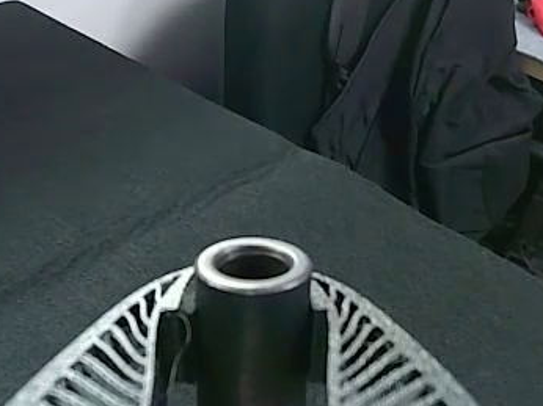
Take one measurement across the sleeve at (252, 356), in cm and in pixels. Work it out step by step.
Actual span: about 2.0 cm
Endpoints: (193, 354), (309, 359)
Span in pixels = sqrt((309 - 193)^2 + (359 - 354)^2) = 116 px
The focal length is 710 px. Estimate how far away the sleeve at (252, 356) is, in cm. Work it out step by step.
Depth = focal length * actual span / span in pixels = 710 * 2.0 / 116 = 12.2 cm
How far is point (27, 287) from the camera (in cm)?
32.3
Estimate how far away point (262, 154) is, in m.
0.484
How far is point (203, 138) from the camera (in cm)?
48.3
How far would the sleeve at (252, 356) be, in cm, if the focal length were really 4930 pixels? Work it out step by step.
Depth = focal length * actual span / span in pixels = 4930 * 2.0 / 116 = 85.0 cm
